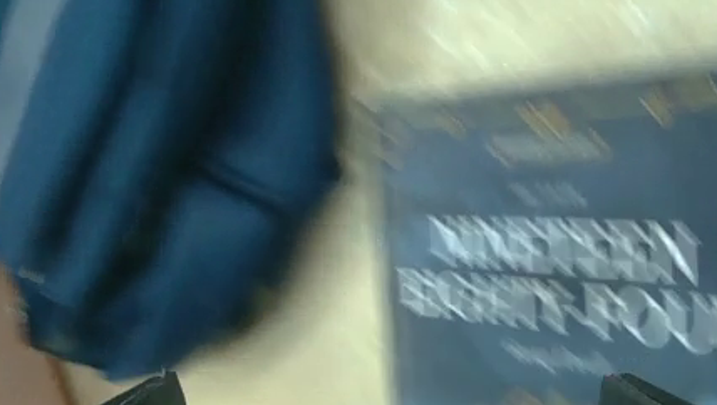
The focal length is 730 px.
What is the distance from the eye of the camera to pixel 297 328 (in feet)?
1.191

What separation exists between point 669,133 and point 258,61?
0.169 m

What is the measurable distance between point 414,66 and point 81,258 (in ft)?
0.583

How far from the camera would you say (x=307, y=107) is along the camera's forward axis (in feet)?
0.989

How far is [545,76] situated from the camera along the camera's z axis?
25.6 centimetres

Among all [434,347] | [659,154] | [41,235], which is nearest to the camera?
[659,154]

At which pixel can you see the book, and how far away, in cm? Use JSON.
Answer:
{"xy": [602, 298], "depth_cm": 21.0}

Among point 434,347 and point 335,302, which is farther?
point 335,302

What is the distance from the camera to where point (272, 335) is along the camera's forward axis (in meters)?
0.377

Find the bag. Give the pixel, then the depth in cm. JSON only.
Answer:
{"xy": [133, 81], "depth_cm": 30.1}

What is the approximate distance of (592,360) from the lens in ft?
0.707

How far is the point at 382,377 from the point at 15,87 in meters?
0.224

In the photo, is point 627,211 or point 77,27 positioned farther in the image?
point 77,27

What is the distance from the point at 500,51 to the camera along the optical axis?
0.875 feet

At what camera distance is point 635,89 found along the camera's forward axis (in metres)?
0.194

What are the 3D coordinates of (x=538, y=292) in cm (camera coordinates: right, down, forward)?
(5.7, 2.8, 22.6)

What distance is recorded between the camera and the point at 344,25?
31.5cm

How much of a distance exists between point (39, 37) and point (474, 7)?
0.197 meters

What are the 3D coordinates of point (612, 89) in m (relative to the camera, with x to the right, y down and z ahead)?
(0.071, -0.032, 0.199)
